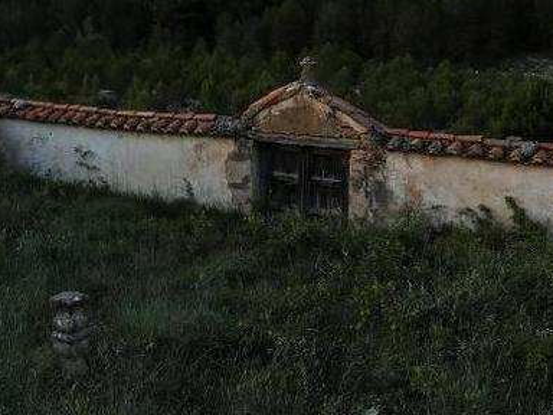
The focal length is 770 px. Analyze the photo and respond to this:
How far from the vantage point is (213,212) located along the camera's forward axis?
937cm

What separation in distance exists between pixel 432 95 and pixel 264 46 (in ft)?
44.1

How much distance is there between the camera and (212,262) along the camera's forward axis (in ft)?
24.5

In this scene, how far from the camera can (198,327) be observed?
560 cm

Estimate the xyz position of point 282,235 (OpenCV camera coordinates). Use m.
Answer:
(0.06, 0.28, 8.03)

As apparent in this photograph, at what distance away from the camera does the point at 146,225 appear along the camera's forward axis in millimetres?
8629

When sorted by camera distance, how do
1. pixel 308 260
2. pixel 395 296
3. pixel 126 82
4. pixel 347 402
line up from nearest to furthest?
pixel 347 402 → pixel 395 296 → pixel 308 260 → pixel 126 82

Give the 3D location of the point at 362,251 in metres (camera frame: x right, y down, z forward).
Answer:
(0.83, 0.42, 7.71)

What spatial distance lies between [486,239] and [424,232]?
0.62 metres

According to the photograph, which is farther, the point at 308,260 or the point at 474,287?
the point at 308,260

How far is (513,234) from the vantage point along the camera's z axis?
8.16m

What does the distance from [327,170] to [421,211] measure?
1197mm

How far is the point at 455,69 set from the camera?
76.5 ft

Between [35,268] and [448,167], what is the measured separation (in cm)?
440

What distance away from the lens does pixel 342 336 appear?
18.7 feet

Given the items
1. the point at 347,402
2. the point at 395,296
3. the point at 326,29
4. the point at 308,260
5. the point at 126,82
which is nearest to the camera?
the point at 347,402

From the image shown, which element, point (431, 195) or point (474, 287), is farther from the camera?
point (431, 195)

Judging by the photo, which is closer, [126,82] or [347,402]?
[347,402]

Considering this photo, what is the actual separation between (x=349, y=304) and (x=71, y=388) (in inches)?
97.5

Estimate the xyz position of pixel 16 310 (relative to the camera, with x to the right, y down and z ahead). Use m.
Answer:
(-2.00, 0.79, 5.89)

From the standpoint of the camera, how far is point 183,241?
325 inches

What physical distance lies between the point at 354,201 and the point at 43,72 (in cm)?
1737

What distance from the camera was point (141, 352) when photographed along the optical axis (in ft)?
17.2
